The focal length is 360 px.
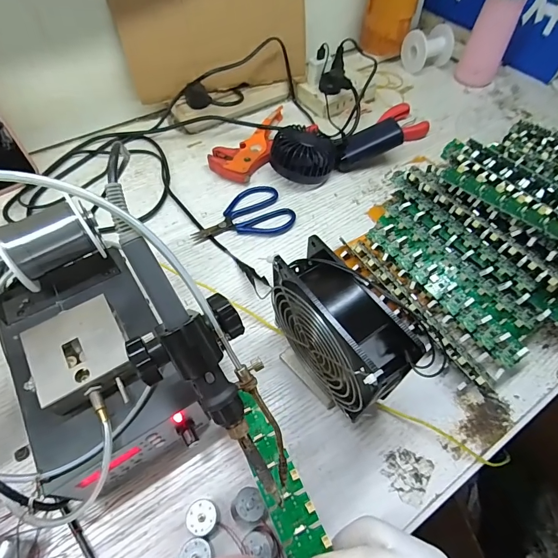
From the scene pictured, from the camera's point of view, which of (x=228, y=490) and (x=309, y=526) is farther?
(x=228, y=490)

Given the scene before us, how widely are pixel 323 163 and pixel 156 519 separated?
415mm

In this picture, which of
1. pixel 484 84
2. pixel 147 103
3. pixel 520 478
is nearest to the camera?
pixel 147 103

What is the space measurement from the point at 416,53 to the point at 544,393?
1.867 ft

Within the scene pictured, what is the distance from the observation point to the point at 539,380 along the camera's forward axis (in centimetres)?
34.3

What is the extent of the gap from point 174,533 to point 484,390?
293mm

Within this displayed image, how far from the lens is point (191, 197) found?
1.569 feet

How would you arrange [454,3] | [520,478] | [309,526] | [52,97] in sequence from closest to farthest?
1. [309,526]
2. [52,97]
3. [454,3]
4. [520,478]

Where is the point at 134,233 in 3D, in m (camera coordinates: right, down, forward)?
(-0.077, -0.024, 0.191)

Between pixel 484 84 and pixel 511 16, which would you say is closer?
pixel 511 16

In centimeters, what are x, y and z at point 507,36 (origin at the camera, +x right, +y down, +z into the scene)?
(35.5, -37.6, 55.9)

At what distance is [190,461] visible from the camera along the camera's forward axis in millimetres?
306

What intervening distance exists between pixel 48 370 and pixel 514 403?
38.8cm

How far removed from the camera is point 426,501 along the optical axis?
29.0cm

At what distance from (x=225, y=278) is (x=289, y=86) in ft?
1.198

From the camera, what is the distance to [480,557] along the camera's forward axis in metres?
0.598

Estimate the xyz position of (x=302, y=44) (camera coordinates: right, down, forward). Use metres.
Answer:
(0.035, -0.351, 0.539)

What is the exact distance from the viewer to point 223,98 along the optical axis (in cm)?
55.7

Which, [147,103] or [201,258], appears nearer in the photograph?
[201,258]

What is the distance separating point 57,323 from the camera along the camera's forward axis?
10.74 inches

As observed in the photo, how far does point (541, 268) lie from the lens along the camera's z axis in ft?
1.128

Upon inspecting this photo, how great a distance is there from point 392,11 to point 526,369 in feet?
1.941

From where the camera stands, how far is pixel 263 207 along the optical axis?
468 millimetres
